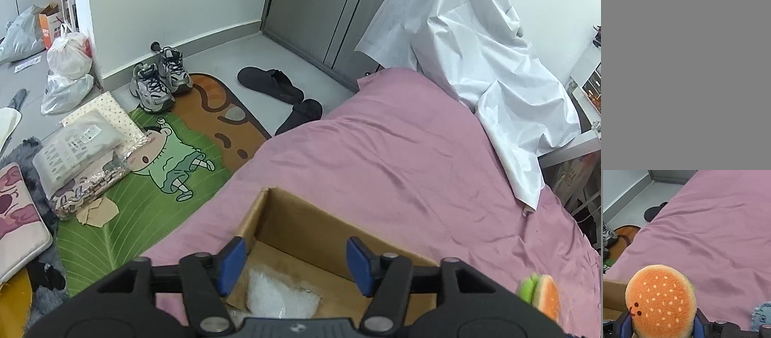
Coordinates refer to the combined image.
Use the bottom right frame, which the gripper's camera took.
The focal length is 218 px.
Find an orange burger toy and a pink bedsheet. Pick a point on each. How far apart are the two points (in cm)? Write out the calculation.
Orange burger toy: pixel (662, 306), depth ≈ 11.9 cm
Pink bedsheet: pixel (759, 242), depth ≈ 34.2 cm
Gap across the image ≈ 17.2 cm
Depth gap = 34.2 − 11.9 = 22.3 cm
Straight-line distance = √(gap across the image² + depth gap²) = √(17.2² + 22.3²) = 28.2 cm
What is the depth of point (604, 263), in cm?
115.8
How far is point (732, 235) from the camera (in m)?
0.38
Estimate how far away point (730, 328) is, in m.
0.09
